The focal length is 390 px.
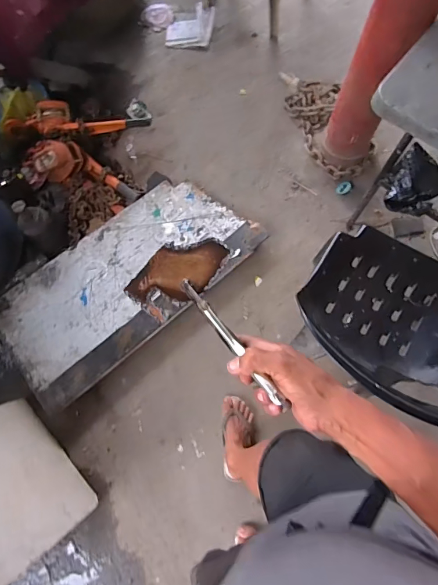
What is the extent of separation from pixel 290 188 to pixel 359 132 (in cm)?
35.3

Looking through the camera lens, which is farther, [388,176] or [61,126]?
[61,126]

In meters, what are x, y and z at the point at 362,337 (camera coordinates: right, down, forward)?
(0.384, 0.116, 1.100)

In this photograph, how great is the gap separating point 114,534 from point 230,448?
0.48 m

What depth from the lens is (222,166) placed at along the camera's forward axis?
5.755ft

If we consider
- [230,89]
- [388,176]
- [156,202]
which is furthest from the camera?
[230,89]

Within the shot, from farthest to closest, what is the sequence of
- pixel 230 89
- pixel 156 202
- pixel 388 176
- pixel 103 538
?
pixel 230 89, pixel 156 202, pixel 103 538, pixel 388 176

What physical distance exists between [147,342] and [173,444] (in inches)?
14.20

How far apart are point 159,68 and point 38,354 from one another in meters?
1.50

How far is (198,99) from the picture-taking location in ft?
5.92

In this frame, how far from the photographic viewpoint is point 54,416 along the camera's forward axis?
1404mm

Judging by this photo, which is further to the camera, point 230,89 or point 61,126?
point 230,89

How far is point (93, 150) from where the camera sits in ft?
5.57

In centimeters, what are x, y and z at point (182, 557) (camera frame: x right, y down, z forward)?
(-12.3, 83.8, 133.4)

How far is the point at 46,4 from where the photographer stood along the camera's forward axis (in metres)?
1.46

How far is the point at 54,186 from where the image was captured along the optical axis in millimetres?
1708

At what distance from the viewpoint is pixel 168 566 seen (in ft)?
4.36

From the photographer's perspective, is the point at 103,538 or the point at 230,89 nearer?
the point at 103,538

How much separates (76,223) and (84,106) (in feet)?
2.11

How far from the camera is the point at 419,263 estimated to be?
3.645ft

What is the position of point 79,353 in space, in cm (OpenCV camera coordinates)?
(-51.5, 21.9, 143.5)

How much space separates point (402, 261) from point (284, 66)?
139.7 cm

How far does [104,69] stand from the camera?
1.75m
